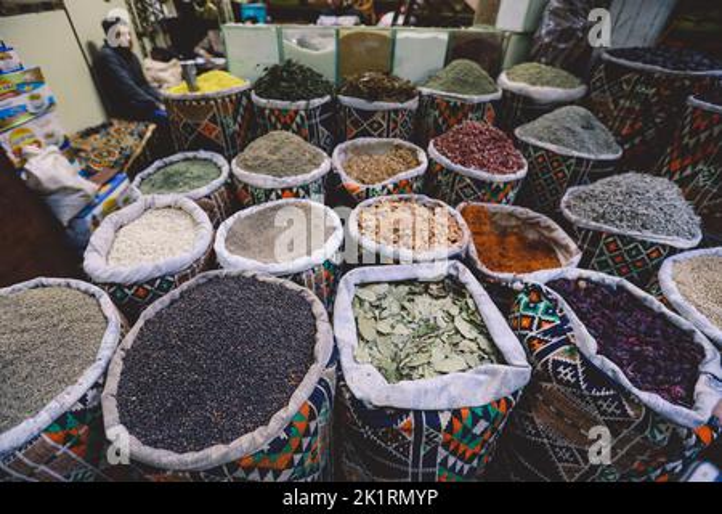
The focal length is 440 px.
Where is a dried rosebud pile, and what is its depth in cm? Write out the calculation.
Position in the image: (636, 339)
Edges: (555, 280), (693, 387)
Apparent size = √((693 − 555)² + (387 − 280)²) = 175 px
Real size ≈ 38.8 cm
Depth = focal length × real size ÷ apparent size = 440 × 38.8 ÷ 175 = 97.6 cm
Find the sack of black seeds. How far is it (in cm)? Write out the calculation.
Position in the image: (225, 384)
Edges: (106, 429), (332, 342)
Apparent size = √((332 − 106)² + (429 − 342)²) = 242 px
Real size ≈ 47.6 cm
Depth = focal length × real size ÷ apparent size = 440 × 47.6 ÷ 242 = 86.5 cm
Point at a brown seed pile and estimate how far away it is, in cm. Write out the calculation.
Position in the image: (409, 225)
Edges: (358, 217), (462, 233)
Apparent size = √((462 − 358)² + (233 − 217)²) = 105 px
Real size ≈ 32.4 cm
Depth = focal length × real size ÷ apparent size = 440 × 32.4 ÷ 105 = 135.8 cm
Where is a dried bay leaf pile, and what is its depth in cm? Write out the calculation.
Position in the image: (421, 330)
Edges: (356, 320), (493, 342)
Apparent size = √((493 − 356)² + (342 − 320)²) = 139 px
Real size ≈ 33.3 cm
Depth = focal length × real size ÷ apparent size = 440 × 33.3 ÷ 139 = 105.4 cm
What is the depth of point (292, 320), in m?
0.972
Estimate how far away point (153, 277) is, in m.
1.090
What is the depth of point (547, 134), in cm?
162.9
